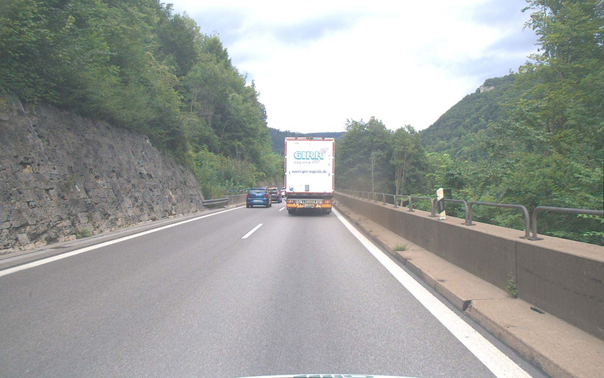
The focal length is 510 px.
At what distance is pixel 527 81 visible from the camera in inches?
1412

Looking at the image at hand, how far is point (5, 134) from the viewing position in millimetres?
12689

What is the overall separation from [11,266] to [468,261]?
8303mm

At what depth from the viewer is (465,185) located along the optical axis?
91.9 ft

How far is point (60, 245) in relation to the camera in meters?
13.0

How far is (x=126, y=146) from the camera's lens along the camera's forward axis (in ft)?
71.3

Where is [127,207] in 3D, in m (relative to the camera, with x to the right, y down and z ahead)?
(-6.79, 0.77, 19.22)

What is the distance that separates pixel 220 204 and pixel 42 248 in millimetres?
25284

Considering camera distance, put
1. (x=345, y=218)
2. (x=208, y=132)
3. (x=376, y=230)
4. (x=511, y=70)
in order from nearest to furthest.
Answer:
(x=376, y=230), (x=345, y=218), (x=511, y=70), (x=208, y=132)

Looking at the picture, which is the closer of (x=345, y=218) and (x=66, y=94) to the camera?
(x=66, y=94)

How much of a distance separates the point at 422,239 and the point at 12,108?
36.5 ft

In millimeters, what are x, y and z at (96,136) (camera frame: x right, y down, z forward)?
(-7725, -1723, 18676)

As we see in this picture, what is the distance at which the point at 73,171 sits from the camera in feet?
51.7

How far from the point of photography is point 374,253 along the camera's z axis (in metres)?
11.8

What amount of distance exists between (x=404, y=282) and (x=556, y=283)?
3.09 meters

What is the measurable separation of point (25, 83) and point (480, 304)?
13.4 m

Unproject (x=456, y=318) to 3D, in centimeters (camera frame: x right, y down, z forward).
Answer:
(178, 151, 607)

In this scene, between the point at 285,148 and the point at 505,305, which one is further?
the point at 285,148

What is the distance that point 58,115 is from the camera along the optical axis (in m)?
16.1

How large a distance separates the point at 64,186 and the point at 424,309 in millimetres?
11975

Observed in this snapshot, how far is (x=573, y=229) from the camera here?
702 inches

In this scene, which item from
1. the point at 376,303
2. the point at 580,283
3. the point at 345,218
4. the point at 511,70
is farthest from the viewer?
the point at 511,70

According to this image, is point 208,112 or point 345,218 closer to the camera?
point 345,218
